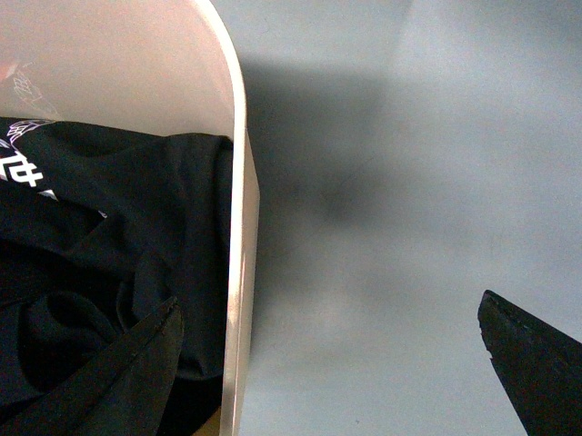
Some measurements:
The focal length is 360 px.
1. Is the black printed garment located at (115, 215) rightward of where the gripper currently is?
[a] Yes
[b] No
b
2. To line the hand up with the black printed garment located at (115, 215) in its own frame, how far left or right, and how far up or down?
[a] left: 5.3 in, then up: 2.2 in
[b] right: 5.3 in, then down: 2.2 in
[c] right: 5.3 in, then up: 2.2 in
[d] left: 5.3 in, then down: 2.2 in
d
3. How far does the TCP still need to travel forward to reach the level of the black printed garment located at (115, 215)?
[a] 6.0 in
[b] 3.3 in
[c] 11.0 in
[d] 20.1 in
a
